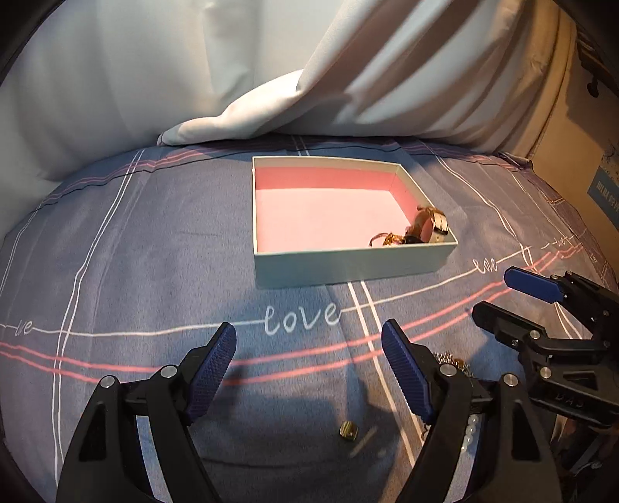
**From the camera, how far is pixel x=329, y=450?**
0.121 m

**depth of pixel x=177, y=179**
0.297 m

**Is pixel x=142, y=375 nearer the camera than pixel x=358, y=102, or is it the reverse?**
pixel x=142, y=375

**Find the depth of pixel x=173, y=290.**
0.186 m

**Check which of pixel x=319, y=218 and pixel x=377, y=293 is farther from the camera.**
pixel x=319, y=218

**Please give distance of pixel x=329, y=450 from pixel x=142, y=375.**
0.149 m

